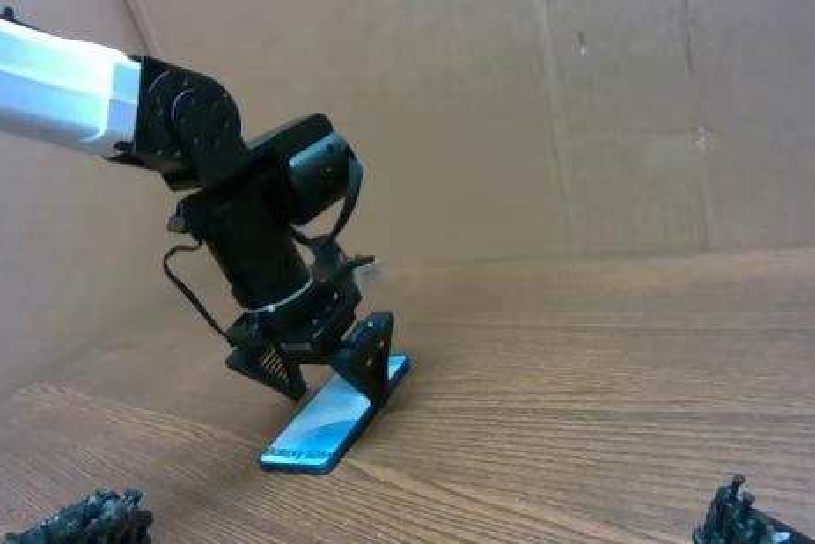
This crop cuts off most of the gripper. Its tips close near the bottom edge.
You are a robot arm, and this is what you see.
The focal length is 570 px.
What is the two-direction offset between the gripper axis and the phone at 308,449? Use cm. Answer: Left 9.6 cm and down 21.7 cm.
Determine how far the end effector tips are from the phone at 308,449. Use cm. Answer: About 38.2 cm.
